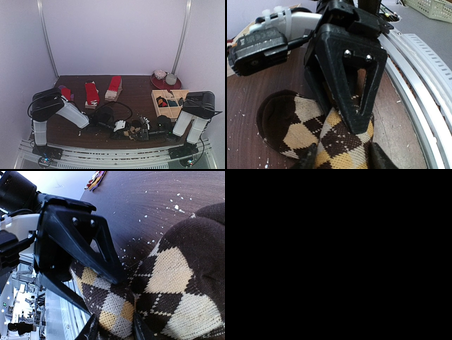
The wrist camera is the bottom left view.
How far is the unrolled sock @ (172, 276) displaced sideways from the gripper fingers? Tell me briefly. -> Just about 4.1 centimeters right.
Depth estimate for the unrolled sock @ (172, 276), please. Answer in a sentence. -> It's 7.9 centimeters away.
